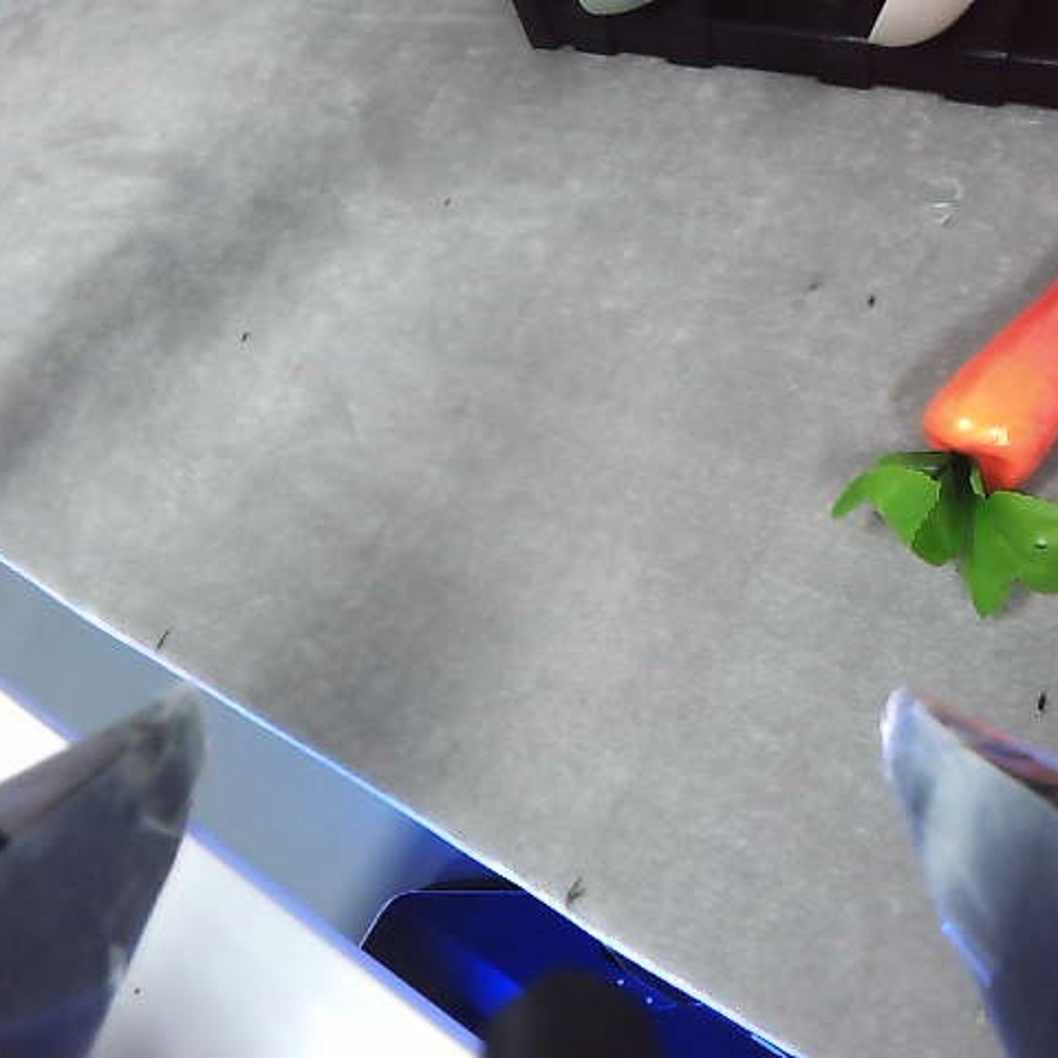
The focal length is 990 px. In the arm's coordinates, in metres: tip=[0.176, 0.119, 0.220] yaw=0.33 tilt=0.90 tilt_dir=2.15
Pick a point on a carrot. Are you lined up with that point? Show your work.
Carrot: at (1003, 408)
Going straight down, the gripper lands at: (750, 921)
Error right in the image ≈ 0.100 m
Error up in the image ≈ 0.147 m
Image right, in the arm's axes = (cos(yaw), sin(yaw)) = (cos(0.33), sin(0.33)) = (0.946, 0.324)
Image up, in the arm's axes = (-sin(yaw), cos(yaw)) = (-0.324, 0.946)
Move = error right * image right + error up * image up = 0.100 * (0.946, 0.324) + 0.147 * (-0.324, 0.946) = (0.047, 0.171) m
Target = tip + move = (0.176, 0.119) + (0.047, 0.171) = (0.223, 0.290) m
Length of the move = sqrt(0.047^2 + 0.171^2) = 0.177 m
Lined up (within 0.02 m)? 0.177 >= 0.02, so no
